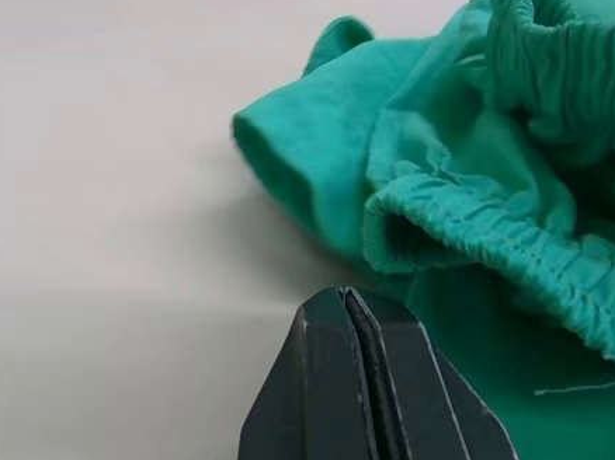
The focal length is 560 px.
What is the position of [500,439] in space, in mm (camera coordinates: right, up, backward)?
(22, -23, -61)

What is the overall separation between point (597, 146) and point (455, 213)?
36mm

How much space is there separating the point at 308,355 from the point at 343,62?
9.8 centimetres

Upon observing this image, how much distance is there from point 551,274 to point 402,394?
0.036 m

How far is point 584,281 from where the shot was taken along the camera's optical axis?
85mm

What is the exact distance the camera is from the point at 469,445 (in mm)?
60

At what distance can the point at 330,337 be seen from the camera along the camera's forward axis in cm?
7.1

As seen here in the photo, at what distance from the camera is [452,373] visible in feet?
0.222

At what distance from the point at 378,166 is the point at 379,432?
0.218 ft

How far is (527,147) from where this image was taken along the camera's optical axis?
0.111 metres

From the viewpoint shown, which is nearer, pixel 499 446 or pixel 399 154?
pixel 499 446

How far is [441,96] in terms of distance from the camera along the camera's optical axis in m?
0.128

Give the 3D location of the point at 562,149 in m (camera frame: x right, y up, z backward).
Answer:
(0.051, 0.016, -0.113)

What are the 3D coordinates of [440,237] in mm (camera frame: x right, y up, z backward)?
(21, -1, -91)

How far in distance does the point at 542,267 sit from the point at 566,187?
0.118 ft

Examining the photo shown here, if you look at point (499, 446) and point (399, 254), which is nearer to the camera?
point (499, 446)

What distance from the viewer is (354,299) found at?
3.18 inches

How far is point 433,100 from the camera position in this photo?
12.8 cm

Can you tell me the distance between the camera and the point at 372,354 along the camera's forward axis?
7.0cm
